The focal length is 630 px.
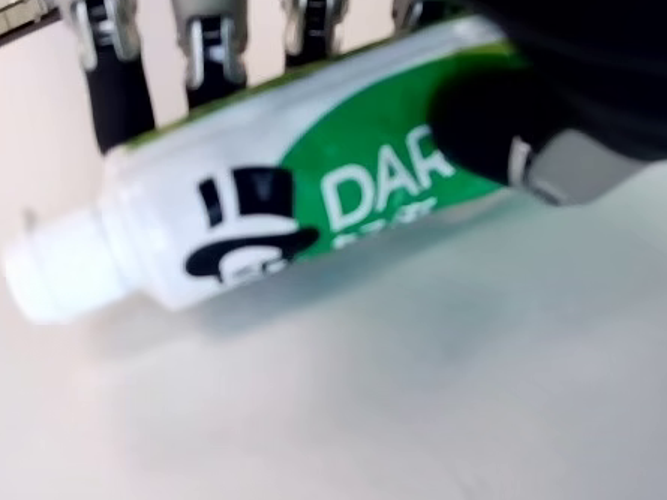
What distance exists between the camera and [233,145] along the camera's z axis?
13.0cm

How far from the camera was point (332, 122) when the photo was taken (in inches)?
5.22

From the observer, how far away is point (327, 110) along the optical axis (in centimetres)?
13.2

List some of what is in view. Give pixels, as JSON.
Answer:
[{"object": "green-and-white toothpaste tube", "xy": [308, 208]}]

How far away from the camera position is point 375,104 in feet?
0.44

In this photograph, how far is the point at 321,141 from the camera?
132mm
